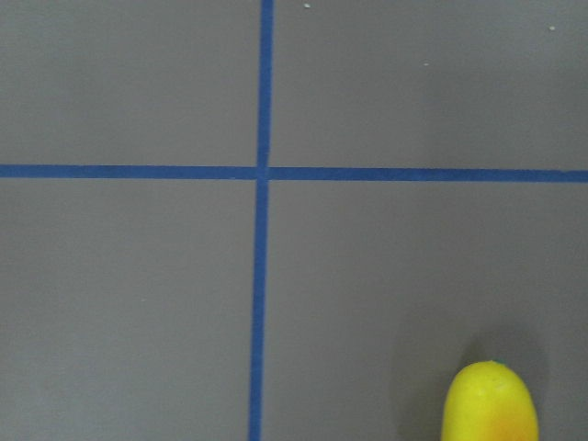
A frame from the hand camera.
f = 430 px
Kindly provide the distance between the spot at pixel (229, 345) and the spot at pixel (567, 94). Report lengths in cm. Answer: 32.5
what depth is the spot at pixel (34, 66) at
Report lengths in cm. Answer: 32.2
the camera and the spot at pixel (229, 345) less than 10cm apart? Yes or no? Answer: no
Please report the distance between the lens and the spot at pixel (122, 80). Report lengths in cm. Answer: 32.3
